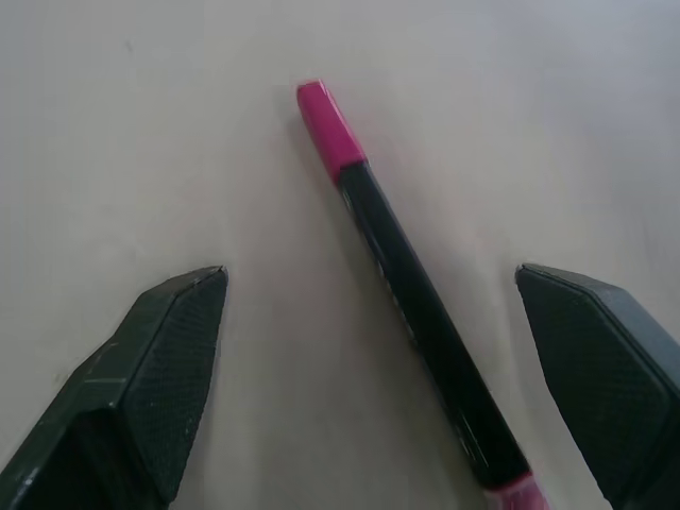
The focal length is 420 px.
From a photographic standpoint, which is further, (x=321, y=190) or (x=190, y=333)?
(x=321, y=190)

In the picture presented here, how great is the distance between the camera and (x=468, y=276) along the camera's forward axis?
0.356ft

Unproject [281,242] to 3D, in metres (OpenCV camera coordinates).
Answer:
(-0.015, -0.004, 0.108)

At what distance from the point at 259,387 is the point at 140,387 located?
3.6 centimetres

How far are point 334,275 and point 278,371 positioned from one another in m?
0.027

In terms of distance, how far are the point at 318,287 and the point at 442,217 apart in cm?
4.0

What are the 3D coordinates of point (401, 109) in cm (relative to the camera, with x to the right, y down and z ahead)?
(1.8, -4.5, 12.8)

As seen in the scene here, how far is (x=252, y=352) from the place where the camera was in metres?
0.096

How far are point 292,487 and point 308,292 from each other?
0.043m

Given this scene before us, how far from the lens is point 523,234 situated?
115 millimetres

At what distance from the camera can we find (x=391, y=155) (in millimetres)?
122

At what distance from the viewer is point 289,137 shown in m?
0.121

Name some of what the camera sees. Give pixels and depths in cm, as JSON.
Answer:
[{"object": "black pen", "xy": [409, 287], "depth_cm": 9.7}]

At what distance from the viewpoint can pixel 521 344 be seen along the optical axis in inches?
4.02

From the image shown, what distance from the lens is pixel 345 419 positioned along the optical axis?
3.60 inches

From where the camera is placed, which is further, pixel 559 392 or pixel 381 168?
pixel 381 168

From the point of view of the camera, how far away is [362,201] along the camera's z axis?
10.5 cm
